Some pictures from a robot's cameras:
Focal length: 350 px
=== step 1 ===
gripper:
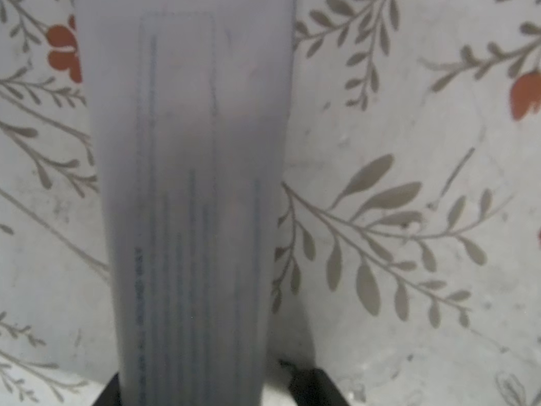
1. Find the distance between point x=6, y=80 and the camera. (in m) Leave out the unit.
0.077
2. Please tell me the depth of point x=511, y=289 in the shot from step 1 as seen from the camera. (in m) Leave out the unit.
0.100
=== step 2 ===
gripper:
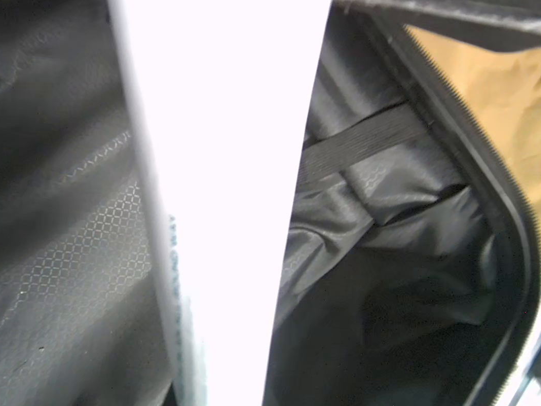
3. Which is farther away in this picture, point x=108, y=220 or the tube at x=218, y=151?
point x=108, y=220
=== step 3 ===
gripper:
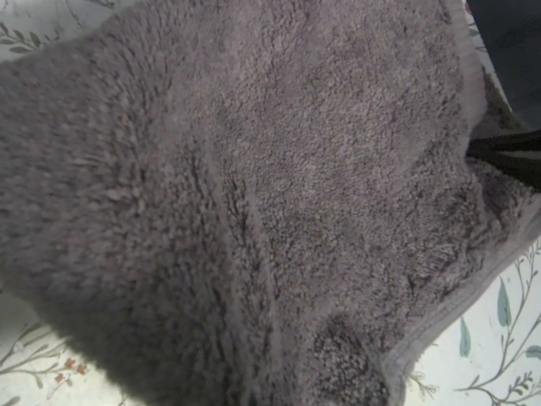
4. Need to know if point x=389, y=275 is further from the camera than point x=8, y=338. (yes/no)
Yes
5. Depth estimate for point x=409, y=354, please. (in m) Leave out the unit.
0.209
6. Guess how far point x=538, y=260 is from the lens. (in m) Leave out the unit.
0.302
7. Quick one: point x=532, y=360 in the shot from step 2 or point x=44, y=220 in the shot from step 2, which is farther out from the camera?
point x=532, y=360 in the shot from step 2
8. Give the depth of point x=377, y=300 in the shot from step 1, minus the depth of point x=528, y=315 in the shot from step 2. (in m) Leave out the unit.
-0.120
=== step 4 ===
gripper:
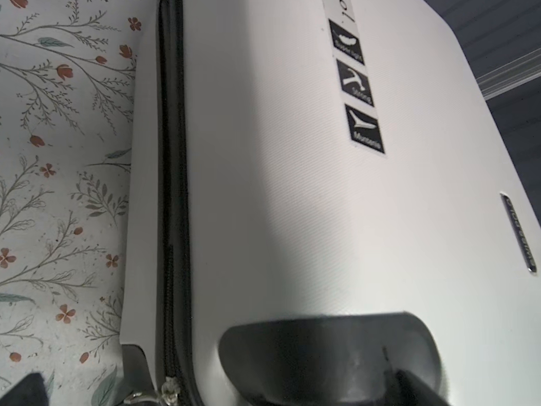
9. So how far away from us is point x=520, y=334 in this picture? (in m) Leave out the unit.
0.227
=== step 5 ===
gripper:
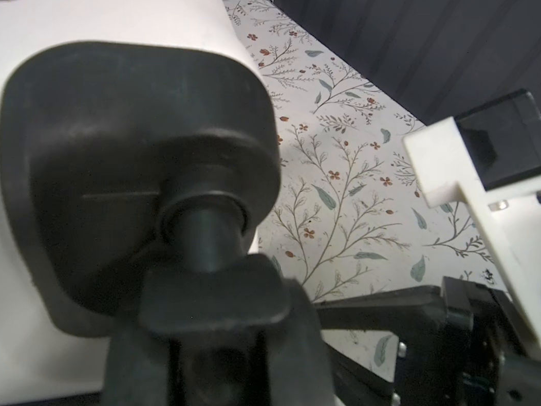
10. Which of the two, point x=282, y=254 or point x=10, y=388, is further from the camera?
point x=282, y=254
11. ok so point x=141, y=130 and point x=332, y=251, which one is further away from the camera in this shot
point x=332, y=251
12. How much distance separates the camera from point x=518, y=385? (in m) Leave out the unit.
0.125
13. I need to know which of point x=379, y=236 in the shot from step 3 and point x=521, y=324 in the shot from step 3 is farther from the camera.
point x=521, y=324 in the shot from step 3
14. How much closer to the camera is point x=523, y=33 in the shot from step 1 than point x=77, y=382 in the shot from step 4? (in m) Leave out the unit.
0.168
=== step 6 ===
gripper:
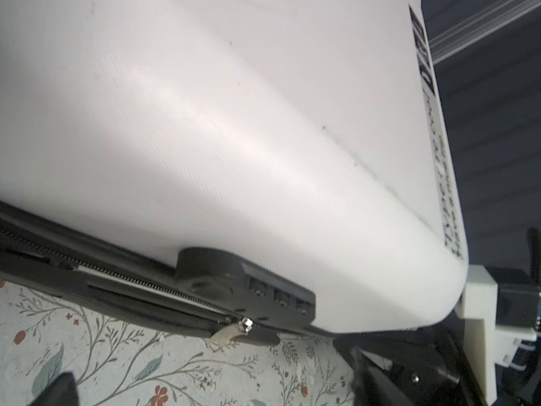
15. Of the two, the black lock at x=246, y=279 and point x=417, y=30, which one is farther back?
point x=417, y=30
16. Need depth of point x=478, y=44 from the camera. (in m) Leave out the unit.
0.814
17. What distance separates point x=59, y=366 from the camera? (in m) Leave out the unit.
0.217
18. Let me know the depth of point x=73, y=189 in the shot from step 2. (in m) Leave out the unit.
0.194
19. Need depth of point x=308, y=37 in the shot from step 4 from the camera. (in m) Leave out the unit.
0.180
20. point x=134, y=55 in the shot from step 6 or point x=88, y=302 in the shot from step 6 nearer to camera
point x=134, y=55 in the shot from step 6
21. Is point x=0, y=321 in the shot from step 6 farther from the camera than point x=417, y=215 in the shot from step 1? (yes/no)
Yes
